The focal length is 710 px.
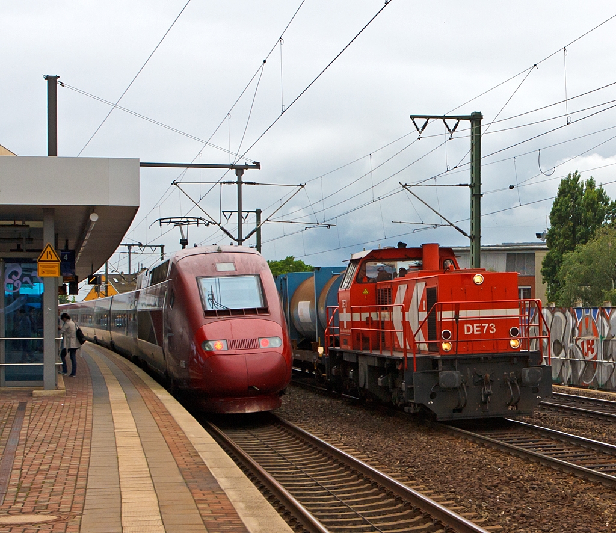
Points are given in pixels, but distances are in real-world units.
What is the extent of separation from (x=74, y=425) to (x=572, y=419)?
8.04 metres

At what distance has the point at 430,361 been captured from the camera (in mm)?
10781

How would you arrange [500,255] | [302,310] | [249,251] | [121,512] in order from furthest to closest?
1. [500,255]
2. [302,310]
3. [249,251]
4. [121,512]

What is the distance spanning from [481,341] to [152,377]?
10.7m

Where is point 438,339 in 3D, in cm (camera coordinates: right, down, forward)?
(200, 112, 1082)

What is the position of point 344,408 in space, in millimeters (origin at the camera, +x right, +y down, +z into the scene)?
(718, 2793, 13953)

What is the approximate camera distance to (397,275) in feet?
43.5

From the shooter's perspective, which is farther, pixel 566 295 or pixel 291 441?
pixel 566 295

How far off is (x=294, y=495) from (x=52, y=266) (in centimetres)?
740

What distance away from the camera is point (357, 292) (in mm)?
13578

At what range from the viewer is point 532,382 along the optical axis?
420 inches

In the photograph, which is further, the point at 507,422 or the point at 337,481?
the point at 507,422

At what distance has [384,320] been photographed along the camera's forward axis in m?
13.0

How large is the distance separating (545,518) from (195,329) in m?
6.95

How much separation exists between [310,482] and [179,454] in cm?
152

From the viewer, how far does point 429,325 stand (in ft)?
37.2

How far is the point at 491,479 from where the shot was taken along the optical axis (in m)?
7.73

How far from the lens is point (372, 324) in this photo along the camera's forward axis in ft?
44.5

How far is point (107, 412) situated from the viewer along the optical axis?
36.6 feet

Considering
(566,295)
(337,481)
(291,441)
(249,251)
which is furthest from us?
(566,295)

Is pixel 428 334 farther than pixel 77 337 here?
No

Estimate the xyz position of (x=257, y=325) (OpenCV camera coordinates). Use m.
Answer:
(-0.86, 0.99, 11.91)

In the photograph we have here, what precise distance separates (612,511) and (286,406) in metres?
8.67
